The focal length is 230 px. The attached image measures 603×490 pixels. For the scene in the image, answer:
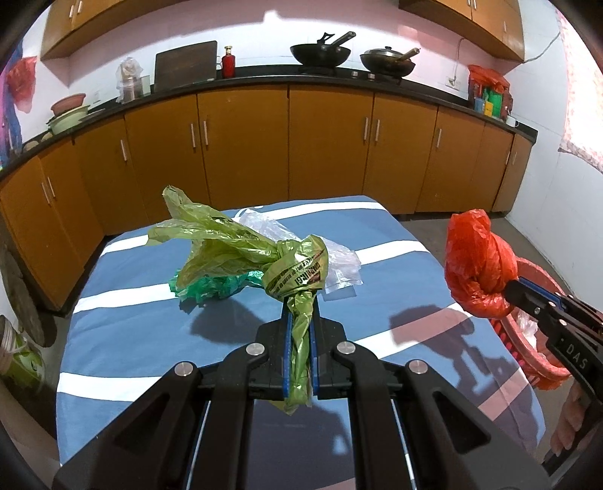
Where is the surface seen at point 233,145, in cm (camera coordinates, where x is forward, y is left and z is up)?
(91.2, 29.0, 42.9)

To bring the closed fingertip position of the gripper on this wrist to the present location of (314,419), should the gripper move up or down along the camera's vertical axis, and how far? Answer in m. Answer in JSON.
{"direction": "down", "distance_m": 0.115}

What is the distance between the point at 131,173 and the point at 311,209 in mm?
1006

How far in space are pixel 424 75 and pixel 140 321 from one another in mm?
2012

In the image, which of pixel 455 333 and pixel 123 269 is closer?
pixel 455 333

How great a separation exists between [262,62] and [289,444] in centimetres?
162.4

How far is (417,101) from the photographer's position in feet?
2.841

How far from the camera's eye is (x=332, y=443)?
139 millimetres

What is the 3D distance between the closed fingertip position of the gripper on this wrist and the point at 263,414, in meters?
0.120

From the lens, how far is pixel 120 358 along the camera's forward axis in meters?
0.178

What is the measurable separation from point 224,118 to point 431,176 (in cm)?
111.5

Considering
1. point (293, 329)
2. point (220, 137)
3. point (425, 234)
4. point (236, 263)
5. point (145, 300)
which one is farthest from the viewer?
point (425, 234)

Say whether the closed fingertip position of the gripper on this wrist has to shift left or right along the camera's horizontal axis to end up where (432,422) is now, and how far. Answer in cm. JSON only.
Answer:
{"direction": "right", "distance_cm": 3.3}

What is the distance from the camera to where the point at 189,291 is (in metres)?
0.227

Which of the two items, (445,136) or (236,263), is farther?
(445,136)

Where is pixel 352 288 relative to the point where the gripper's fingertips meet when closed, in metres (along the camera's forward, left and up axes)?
(0.146, -0.063, -0.019)

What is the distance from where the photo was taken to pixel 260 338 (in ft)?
0.279

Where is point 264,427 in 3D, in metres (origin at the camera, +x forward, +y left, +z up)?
(0.150, 0.031, -0.154)

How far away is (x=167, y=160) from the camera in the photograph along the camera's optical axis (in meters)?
0.885

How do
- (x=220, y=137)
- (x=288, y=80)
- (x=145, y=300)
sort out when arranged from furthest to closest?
(x=220, y=137), (x=288, y=80), (x=145, y=300)

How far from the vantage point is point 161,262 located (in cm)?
30.4

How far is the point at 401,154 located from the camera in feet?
3.410

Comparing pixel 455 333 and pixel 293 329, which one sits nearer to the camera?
pixel 293 329

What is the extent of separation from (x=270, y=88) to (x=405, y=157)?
0.733 meters

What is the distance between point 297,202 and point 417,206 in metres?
1.090

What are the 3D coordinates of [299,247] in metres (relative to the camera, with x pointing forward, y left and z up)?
(0.114, 0.001, -0.001)

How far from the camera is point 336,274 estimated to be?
25.6 cm
